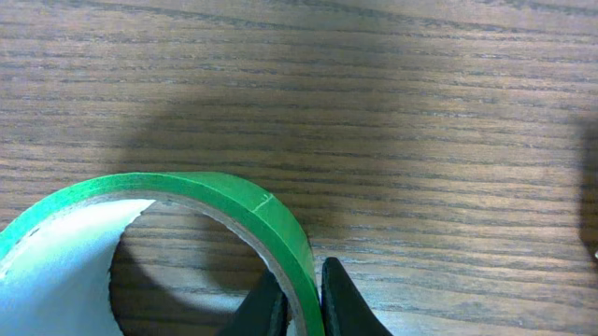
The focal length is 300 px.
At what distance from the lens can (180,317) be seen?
12.3 centimetres

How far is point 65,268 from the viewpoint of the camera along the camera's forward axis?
0.099m

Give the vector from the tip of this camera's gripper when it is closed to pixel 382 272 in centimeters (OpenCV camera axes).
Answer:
(3.4, 0.8, 2.8)

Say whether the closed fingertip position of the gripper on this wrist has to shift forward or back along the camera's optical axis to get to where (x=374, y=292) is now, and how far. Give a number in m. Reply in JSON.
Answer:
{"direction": "forward", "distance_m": 0.028}

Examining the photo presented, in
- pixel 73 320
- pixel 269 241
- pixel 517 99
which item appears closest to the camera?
pixel 269 241

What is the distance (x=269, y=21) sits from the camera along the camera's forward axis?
0.125 metres

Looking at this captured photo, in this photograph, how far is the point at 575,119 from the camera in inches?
4.90

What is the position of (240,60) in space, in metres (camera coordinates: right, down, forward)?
(-0.025, -0.045, 0.125)

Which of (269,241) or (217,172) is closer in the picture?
(269,241)

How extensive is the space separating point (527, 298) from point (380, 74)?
0.110 m

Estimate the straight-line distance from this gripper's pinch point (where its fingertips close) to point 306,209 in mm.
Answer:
33

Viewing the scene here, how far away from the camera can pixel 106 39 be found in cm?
12.4

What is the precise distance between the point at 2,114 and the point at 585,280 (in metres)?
0.249

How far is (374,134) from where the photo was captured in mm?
124

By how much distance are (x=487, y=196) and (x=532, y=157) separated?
0.98 inches

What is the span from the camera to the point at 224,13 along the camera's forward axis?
0.409 ft

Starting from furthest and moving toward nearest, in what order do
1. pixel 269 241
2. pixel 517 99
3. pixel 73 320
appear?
pixel 517 99, pixel 73 320, pixel 269 241

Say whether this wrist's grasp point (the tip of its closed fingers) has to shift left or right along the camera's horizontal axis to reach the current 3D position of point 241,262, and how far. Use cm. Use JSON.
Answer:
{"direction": "left", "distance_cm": 2.3}

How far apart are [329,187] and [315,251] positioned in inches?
1.05

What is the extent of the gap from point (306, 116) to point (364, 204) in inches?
1.71

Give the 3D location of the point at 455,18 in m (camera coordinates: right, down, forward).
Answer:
(0.064, -0.063, 0.125)

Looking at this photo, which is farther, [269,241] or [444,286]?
[444,286]

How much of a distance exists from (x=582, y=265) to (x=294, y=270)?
12.9 centimetres

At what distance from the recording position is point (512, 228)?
4.87 inches

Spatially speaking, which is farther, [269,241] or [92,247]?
[92,247]

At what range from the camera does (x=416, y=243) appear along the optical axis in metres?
0.124

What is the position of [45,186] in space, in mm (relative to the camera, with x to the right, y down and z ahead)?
(-105, 7, 123)
